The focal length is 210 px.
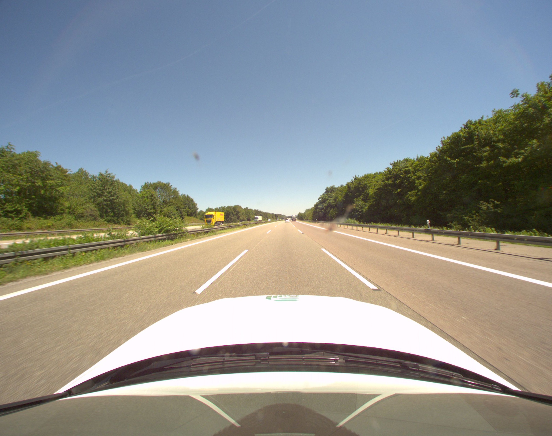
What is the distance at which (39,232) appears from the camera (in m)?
22.2

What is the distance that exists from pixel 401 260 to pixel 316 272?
3657 mm

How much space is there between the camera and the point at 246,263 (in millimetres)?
7231

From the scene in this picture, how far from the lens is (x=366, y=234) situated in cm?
1871

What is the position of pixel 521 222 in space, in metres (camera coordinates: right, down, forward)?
(16.80, 0.41, 14.38)

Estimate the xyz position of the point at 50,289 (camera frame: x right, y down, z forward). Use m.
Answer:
(-5.15, 1.61, 4.65)

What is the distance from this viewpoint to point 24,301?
3.99 meters

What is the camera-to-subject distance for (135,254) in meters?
9.76

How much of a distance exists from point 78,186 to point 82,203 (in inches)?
167

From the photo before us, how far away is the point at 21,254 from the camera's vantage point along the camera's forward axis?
6273mm

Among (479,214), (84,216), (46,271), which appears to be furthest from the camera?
(84,216)

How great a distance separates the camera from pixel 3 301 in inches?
156

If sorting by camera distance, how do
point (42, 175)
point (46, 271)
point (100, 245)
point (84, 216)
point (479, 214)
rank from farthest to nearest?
point (84, 216), point (42, 175), point (479, 214), point (100, 245), point (46, 271)

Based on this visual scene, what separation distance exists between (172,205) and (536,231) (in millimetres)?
67729

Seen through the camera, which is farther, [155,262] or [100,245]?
[100,245]

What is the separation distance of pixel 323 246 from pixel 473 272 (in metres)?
6.20

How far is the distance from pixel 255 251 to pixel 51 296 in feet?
21.4

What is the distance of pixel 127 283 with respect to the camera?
16.7ft

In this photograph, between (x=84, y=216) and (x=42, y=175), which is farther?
(x=84, y=216)

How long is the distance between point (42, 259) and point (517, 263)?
51.2ft

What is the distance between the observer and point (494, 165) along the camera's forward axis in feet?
61.6

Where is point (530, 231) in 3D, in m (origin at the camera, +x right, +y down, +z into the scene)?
(16.11, 0.91, 13.28)
